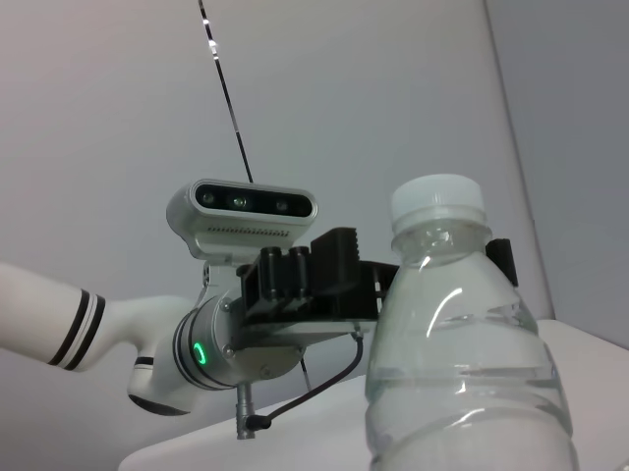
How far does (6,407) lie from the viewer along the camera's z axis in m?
0.730

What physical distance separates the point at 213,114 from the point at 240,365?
0.495 m

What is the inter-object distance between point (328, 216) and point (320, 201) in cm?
2.2

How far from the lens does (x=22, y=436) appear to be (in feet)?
2.416

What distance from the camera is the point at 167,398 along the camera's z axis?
389mm

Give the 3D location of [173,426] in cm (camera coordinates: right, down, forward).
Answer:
(-19.0, 24.4, 77.3)

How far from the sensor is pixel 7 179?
710 millimetres

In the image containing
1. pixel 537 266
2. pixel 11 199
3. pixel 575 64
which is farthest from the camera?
pixel 537 266

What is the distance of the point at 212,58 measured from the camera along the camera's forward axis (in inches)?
28.90

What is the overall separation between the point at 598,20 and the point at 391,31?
0.845 ft

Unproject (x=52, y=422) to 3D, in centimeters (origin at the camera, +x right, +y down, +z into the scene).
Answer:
(-33.1, 22.9, 74.2)

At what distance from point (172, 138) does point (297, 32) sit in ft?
0.667

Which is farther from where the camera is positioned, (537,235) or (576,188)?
(537,235)

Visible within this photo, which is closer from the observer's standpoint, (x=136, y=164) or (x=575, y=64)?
(x=575, y=64)

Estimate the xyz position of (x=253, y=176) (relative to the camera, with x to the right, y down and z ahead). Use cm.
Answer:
(-8.7, -7.8, 75.9)

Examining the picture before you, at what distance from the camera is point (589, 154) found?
64.5 cm

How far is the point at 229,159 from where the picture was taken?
0.752 metres

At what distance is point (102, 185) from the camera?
0.730m

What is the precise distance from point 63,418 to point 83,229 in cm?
23.7

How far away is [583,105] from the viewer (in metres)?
0.632

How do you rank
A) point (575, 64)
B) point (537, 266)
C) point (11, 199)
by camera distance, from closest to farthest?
point (575, 64) < point (11, 199) < point (537, 266)

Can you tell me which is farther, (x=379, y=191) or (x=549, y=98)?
(x=379, y=191)

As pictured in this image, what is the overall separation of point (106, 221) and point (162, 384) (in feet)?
1.328
